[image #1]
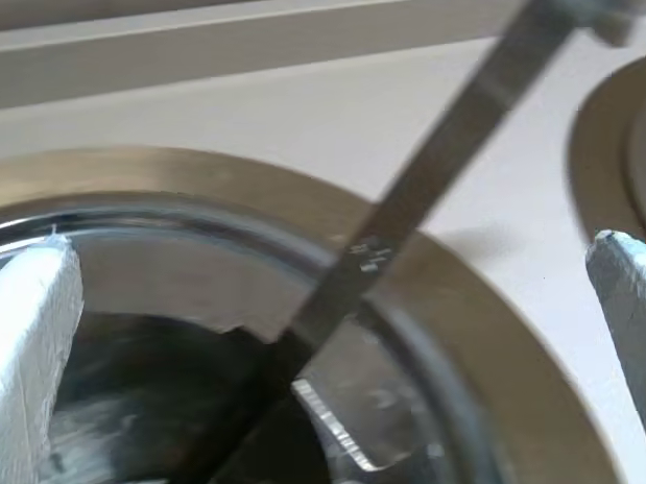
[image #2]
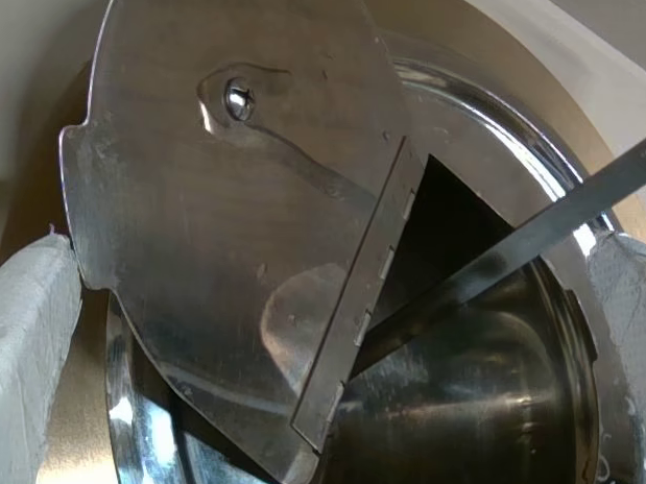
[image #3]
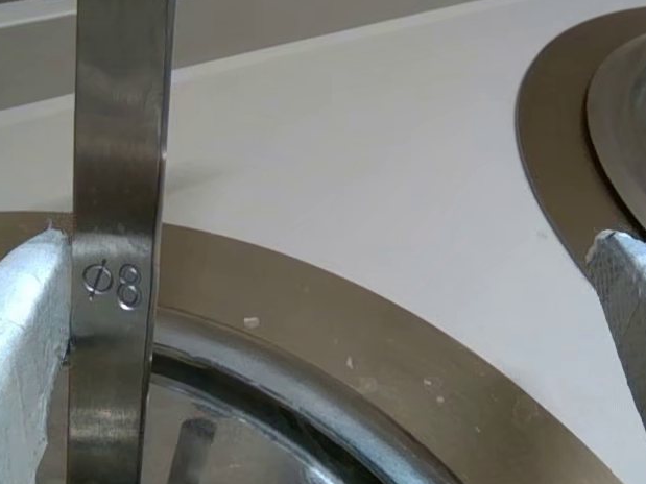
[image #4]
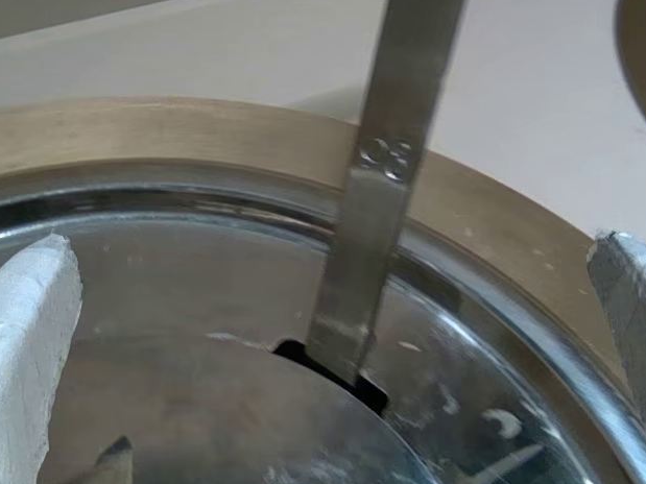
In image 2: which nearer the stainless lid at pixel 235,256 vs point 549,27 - the stainless lid at pixel 235,256
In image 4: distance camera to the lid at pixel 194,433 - 14.5 centimetres
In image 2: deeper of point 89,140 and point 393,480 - point 393,480
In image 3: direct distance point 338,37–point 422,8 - 4.6 centimetres
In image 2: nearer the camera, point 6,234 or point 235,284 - point 6,234
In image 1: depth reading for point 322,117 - 32.0 centimetres
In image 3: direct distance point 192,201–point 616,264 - 12.5 centimetres
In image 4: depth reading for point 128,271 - 17.0 centimetres
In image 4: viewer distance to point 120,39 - 23.7 centimetres
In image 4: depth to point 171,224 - 18.1 centimetres
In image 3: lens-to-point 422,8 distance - 30.5 centimetres
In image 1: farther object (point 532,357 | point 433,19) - point 433,19
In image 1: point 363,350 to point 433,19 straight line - 20.3 centimetres
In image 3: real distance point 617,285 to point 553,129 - 14.6 centimetres
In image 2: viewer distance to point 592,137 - 31.6 centimetres
